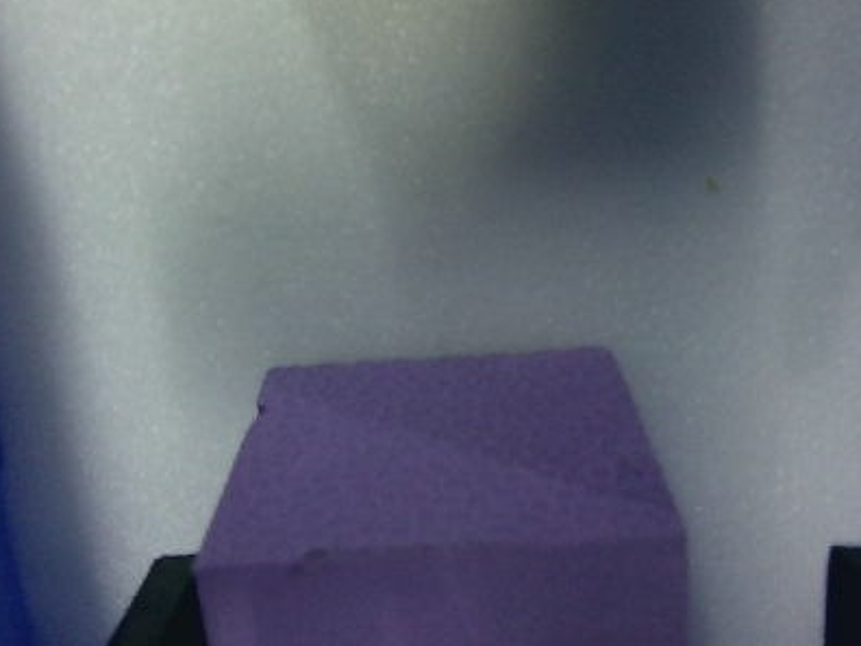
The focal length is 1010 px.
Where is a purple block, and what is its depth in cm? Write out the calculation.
Position in the image: (442, 547)
Edge pixels: (205, 540), (683, 540)
Apparent span = 683 - 205 = 478 px
Real span ≈ 6.2 cm
Depth = focal length · real span / apparent span = 1010 · 6.2 / 478 = 13.1 cm
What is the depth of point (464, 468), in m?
0.14
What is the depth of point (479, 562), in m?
0.13
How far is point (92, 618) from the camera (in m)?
0.20
